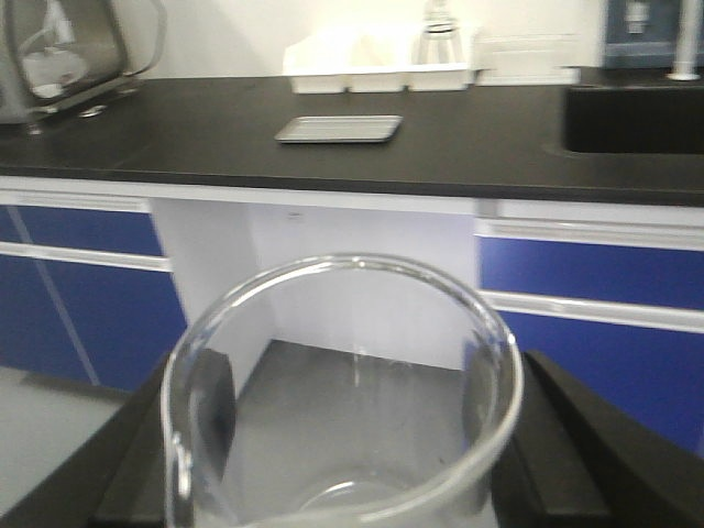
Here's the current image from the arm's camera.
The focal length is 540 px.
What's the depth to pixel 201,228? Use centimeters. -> 130.2 cm
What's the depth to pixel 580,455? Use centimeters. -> 8.6 cm
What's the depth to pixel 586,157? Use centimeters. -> 89.5 cm
